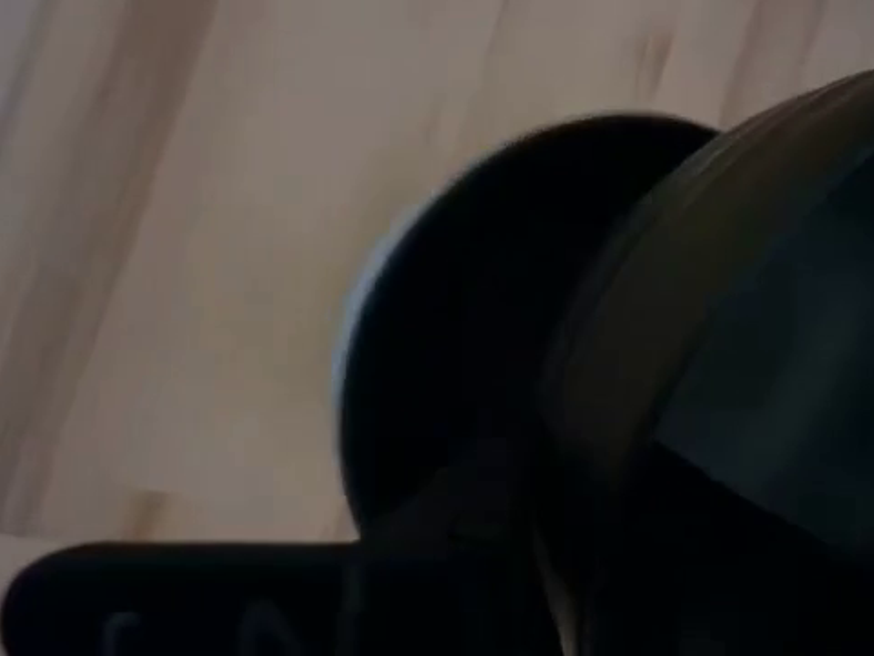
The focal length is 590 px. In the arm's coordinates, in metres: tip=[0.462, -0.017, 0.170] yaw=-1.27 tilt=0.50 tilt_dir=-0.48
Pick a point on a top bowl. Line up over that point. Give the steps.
Top bowl: pixel (834, 328)
Where the gripper would land: (396, 374)
Error right in the picture ~ 0.072 m
Error up in the picture ~ 0.020 m
Picture right, in the arm's axes = (cos(yaw), sin(yaw)) = (cos(-1.27), sin(-1.27)) = (0.296, -0.955)
Picture up, in the arm's axes = (-sin(yaw), cos(yaw)) = (0.955, 0.296)
Move = error right * picture right + error up * picture up = 0.072 * (0.296, -0.955) + 0.020 * (0.955, 0.296) = (0.040, -0.063) m
Target = tip + move = (0.462, -0.017) + (0.040, -0.063) = (0.502, -0.080) m
Length of the move = sqrt(0.040**2 + (-0.063)**2) = 0.075 m
Lined up already (within 0.02 m)? 0.075 >= 0.02, so no
